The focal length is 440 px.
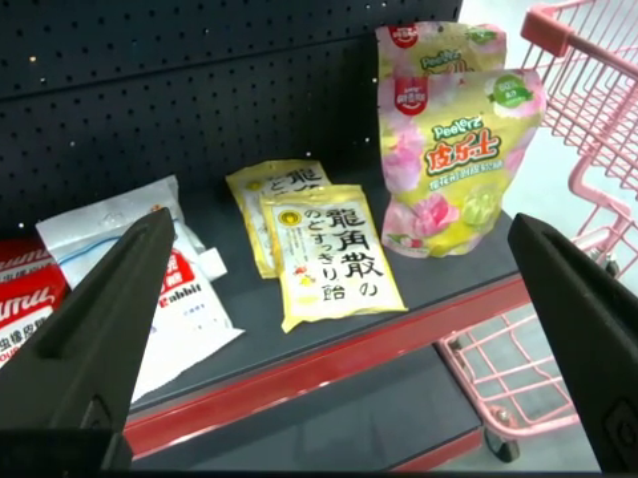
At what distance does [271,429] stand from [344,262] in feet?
1.416

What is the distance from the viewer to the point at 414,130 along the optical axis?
0.433 metres

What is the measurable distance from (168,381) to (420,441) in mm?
526

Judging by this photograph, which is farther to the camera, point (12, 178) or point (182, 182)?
point (182, 182)

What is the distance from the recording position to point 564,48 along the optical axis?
47.9 centimetres

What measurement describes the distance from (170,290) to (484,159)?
34.8 cm

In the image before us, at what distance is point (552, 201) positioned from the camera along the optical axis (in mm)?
1431

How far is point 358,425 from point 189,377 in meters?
0.458

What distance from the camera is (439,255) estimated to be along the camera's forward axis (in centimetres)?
51.9

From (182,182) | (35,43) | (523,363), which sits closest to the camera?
(35,43)

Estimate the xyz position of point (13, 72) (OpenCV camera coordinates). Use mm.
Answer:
(-301, -165, 427)

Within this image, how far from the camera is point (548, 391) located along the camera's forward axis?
934 millimetres

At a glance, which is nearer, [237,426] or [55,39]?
[55,39]

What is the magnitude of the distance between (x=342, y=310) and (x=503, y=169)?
8.99 inches

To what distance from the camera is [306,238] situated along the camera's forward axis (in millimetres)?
498

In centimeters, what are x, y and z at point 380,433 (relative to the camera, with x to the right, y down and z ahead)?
(10.9, 34.4, 76.5)

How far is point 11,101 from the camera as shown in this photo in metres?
0.443

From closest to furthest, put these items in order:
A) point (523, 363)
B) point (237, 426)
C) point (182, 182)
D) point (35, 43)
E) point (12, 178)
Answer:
point (35, 43) < point (12, 178) < point (182, 182) < point (237, 426) < point (523, 363)

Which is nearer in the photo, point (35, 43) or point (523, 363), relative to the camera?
point (35, 43)

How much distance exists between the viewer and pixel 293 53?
531 millimetres

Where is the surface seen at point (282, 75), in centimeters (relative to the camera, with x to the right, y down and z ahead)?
(-4.5, -20.2, 54.3)

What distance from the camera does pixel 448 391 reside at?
0.820m

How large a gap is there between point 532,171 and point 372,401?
43.04 inches
